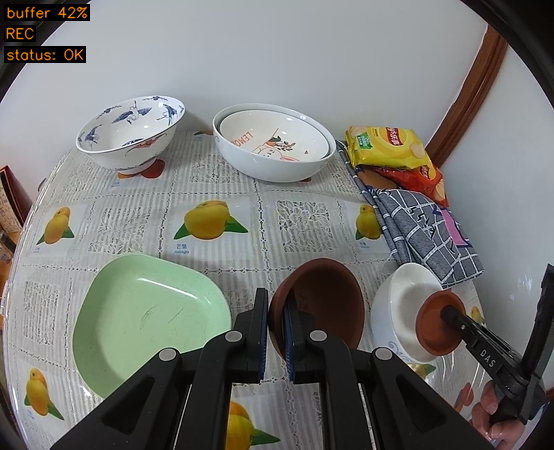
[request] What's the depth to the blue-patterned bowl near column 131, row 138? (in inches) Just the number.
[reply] 11.4
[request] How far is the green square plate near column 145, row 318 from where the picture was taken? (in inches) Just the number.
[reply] 6.6
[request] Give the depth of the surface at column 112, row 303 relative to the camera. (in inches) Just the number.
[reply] 6.4
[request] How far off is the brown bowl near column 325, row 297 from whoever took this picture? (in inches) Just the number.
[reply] 5.4
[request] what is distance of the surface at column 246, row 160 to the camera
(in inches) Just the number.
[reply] 10.1
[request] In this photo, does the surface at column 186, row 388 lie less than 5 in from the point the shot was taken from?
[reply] Yes.
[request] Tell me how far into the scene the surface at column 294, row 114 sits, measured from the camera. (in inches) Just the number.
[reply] 14.0
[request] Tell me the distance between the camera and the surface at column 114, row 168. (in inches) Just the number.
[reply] 8.8
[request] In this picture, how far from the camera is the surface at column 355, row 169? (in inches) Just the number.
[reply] 15.3
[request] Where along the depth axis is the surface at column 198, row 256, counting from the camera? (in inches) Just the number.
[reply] 9.1
